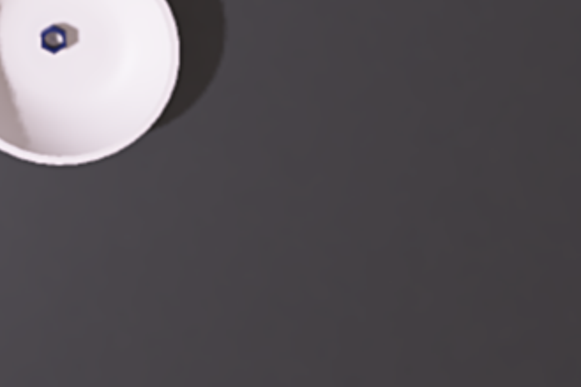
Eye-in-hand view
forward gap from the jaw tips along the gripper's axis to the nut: 20 cm
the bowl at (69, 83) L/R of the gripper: left
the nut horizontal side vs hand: left
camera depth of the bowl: 29 cm
